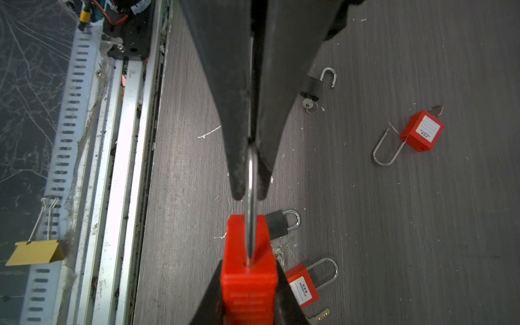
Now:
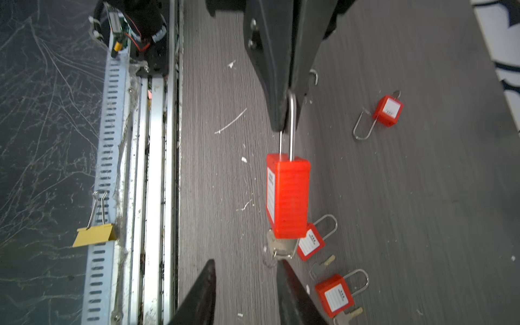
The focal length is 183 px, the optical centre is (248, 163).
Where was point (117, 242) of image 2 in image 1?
[64, 262]
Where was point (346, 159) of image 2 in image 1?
[360, 188]
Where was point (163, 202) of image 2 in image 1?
[127, 217]
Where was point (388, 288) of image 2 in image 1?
out of view
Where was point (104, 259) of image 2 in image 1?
[48, 280]
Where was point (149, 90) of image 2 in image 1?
[124, 75]
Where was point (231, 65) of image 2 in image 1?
hidden
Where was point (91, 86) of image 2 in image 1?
[53, 64]
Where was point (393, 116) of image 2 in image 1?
[429, 140]
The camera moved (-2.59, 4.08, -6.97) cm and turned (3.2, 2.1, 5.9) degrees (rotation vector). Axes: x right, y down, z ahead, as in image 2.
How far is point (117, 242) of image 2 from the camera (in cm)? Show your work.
Match in image 1: (64, 262)
Lens distortion: small, but non-square pixels can throw off triangulation
Depth by eye ≈ 29.3 cm
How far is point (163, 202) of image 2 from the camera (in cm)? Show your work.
Match in image 1: (127, 217)
Lens distortion: small
With the camera's turn undone = (127, 217) rotated by (-3.2, -2.1, -5.9) degrees = (122, 243)
Shift in x = 122 − 163 = -41 px
Pixels from centre = 122 − 248 = -126 px
Depth = (focal length × move right − pixels from centre × move ahead) ÷ shift = (183 × (-2.59) − (-126) × (-6.97)) ÷ (-41) = (-473.97 − 878.22) ÷ (-41) = -1352.19 ÷ (-41) = 33.0 cm
